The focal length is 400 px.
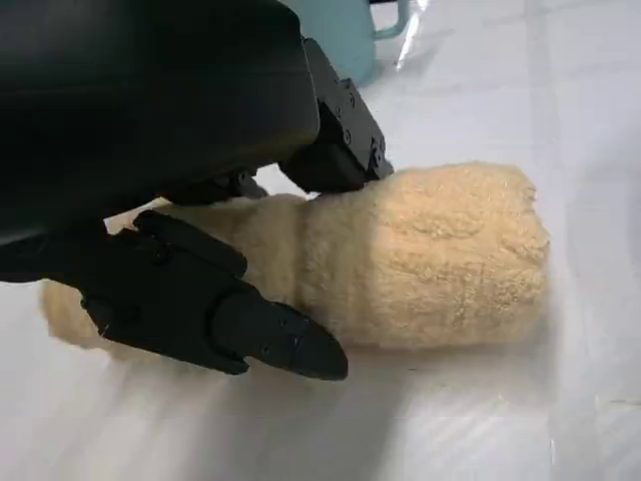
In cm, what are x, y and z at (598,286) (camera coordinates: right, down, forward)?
(9.8, 1.6, 14.0)

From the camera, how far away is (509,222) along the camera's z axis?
0.116m

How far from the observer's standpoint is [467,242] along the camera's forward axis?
118 millimetres

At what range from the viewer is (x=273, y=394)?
0.508 ft

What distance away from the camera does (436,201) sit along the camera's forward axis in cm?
12.3

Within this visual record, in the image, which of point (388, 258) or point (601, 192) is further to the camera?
point (601, 192)

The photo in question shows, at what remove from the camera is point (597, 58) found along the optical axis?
231 millimetres

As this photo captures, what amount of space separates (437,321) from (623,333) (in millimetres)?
62

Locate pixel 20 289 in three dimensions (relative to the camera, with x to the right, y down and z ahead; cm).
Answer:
(-21.6, 3.3, 27.6)

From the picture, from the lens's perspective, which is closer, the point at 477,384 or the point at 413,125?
the point at 477,384

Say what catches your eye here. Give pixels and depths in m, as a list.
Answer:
- rolled beige towel (422,257): 0.119 m

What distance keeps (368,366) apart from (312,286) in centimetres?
4.4

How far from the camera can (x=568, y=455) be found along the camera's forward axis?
0.110m

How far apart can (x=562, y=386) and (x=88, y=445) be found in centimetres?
18.7

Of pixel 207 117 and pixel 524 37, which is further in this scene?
pixel 524 37

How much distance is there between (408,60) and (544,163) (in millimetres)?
166

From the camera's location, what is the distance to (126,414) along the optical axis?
0.565 ft

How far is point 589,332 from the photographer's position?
130 millimetres
